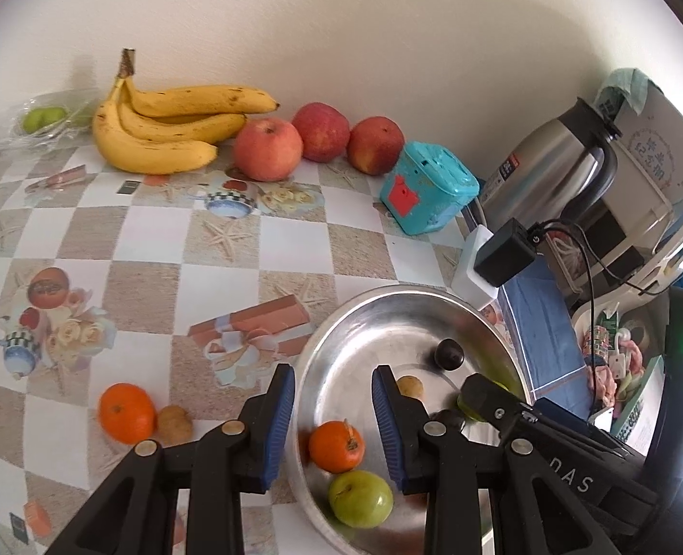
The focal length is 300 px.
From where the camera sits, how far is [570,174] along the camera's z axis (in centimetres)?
29.7

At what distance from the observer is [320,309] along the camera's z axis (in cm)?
24.0

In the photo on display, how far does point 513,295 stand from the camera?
1.160 feet

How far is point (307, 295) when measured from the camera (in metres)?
0.243

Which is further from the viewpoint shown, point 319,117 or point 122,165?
point 319,117

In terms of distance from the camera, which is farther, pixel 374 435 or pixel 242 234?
pixel 242 234

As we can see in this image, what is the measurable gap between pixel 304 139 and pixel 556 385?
447 mm

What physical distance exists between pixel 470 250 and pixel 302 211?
197 millimetres

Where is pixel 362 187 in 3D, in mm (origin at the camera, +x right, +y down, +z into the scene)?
(26, -110, 352)

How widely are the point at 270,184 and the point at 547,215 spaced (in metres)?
0.384

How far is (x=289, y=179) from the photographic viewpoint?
1.037 ft

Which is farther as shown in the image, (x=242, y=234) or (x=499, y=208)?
(x=499, y=208)

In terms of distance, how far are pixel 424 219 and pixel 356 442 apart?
0.234 meters

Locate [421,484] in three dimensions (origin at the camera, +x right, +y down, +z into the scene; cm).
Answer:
(2.1, 5.2, 6.0)

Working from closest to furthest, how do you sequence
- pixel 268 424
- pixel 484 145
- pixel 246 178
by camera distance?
pixel 268 424 < pixel 246 178 < pixel 484 145

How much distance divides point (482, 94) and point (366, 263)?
1.171 ft

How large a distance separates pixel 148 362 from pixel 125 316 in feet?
0.140

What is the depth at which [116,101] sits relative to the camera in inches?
8.52

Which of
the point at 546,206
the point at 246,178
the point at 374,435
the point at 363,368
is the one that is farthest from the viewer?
the point at 546,206

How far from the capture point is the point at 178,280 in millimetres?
208

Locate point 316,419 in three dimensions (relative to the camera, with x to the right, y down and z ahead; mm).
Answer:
(-17, 98, 187)

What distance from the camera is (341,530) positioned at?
131mm

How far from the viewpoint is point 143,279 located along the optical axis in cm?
19.7
